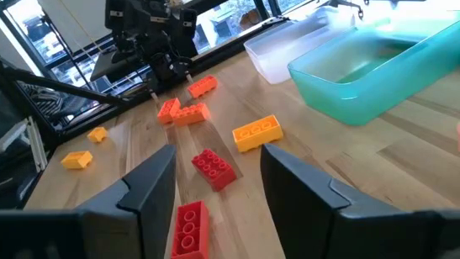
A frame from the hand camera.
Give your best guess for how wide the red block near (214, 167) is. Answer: Close to 3.4 centimetres.
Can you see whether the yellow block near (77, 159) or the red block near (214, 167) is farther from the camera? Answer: The yellow block is farther.
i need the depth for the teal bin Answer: Roughly 30.8 centimetres.
